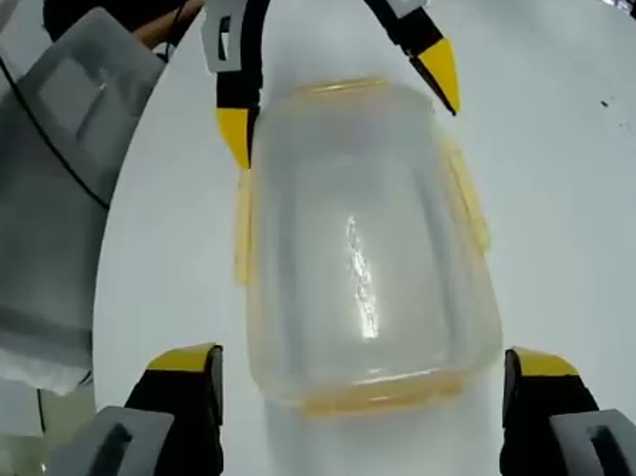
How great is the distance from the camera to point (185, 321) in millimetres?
206

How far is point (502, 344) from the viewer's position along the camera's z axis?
16.0 cm

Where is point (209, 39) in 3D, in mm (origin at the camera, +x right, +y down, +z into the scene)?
(-67, -112, 139)

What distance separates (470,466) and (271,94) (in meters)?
0.362

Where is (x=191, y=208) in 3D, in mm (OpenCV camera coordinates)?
(-110, -24, 245)

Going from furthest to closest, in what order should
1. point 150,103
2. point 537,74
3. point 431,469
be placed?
point 150,103 → point 537,74 → point 431,469

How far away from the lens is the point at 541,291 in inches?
6.56

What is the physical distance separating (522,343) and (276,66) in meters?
0.358

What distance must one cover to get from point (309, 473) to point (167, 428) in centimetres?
14.2

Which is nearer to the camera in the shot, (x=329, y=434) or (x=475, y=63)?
(x=329, y=434)

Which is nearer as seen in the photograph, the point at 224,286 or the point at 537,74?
the point at 224,286

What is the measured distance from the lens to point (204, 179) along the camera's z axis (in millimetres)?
254

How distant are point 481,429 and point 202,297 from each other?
21.3 centimetres

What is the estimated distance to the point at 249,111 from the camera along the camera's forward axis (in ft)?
0.534

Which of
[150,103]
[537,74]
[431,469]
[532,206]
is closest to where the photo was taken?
[431,469]

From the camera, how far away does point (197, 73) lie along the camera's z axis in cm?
33.5

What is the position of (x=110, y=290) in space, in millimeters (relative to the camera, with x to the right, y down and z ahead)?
(-195, 51, 230)

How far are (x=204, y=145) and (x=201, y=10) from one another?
439 millimetres

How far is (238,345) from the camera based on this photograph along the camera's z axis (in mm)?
193

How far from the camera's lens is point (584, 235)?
17.2 centimetres

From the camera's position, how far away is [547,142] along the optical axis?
0.685 feet

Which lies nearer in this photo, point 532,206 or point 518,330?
point 518,330

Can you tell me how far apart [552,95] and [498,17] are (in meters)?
0.193
